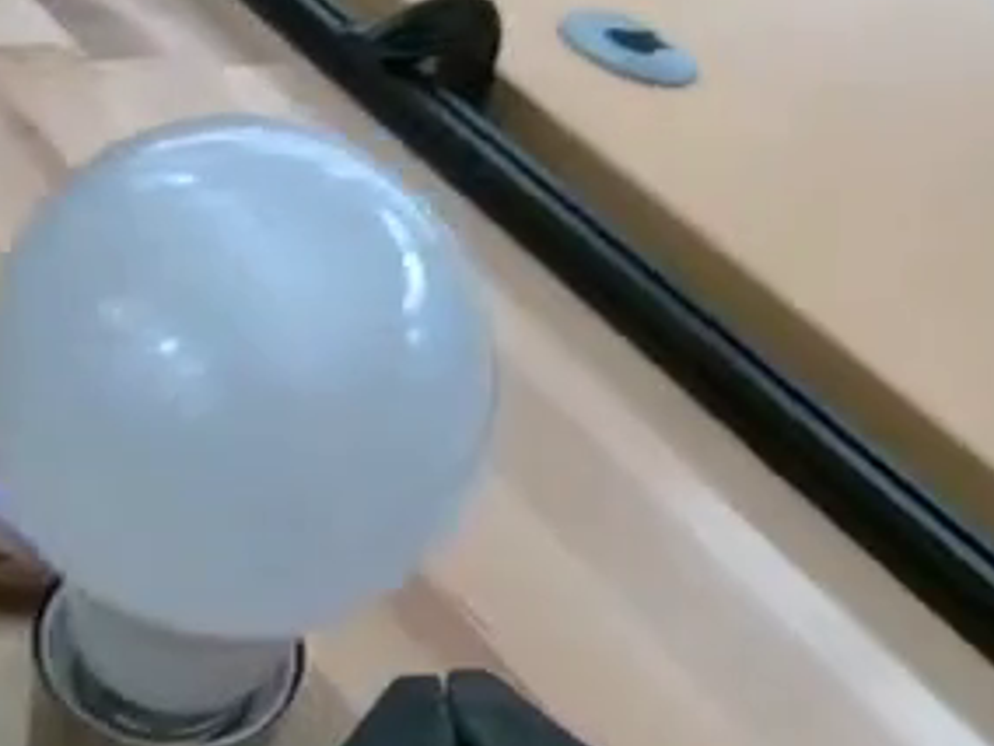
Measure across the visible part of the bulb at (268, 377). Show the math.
True size ≈ 5.3 cm
Edges: (11, 499), (473, 280)
Size in the image = √((473 - 11)² + (499 - 280)²) = 511 px
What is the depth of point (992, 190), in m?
0.575
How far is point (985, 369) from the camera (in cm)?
44.2
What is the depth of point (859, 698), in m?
0.307
